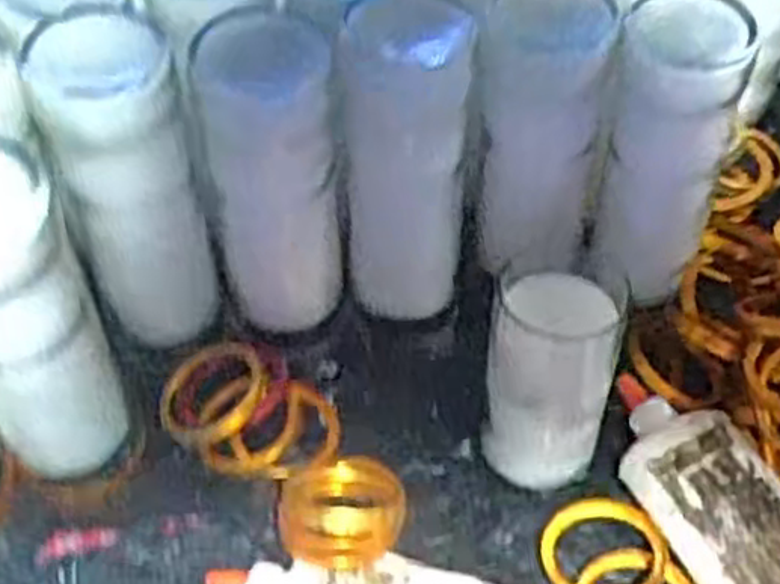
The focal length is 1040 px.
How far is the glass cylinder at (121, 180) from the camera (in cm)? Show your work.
Endpoints: (79, 11), (189, 342)
True span ≈ 18.8 cm
Span in pixels = sqrt((189 - 79)^2 + (342 - 11)^2) = 349 px
Depth = focal length * true span / span in pixels = 1040 * 18.8 / 349 = 56.0 cm
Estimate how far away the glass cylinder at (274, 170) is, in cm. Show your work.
Endpoints: (256, 9), (275, 334)
True span ≈ 17.8 cm
Span in pixels = sqrt((275 - 256)^2 + (334 - 9)^2) = 326 px
Depth = focal length * true span / span in pixels = 1040 * 17.8 / 326 = 56.8 cm
